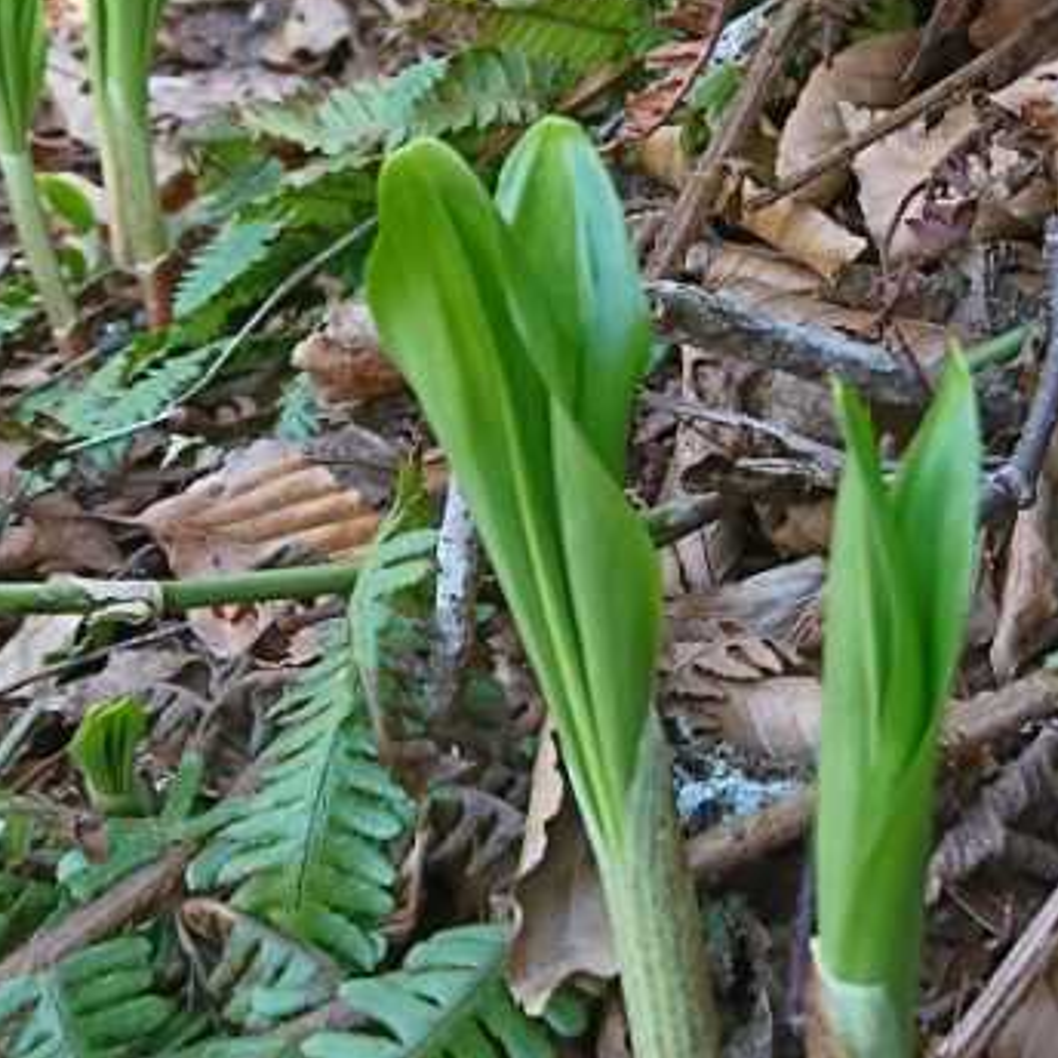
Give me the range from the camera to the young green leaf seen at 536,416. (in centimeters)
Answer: 39.6 centimeters
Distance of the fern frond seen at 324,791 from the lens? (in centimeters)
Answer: 51.9 centimeters
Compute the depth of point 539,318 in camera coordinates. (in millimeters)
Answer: 391 millimeters
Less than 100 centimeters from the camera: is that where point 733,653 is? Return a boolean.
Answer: true
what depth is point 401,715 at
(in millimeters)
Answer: 538 millimeters
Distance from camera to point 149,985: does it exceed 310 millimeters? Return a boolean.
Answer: true
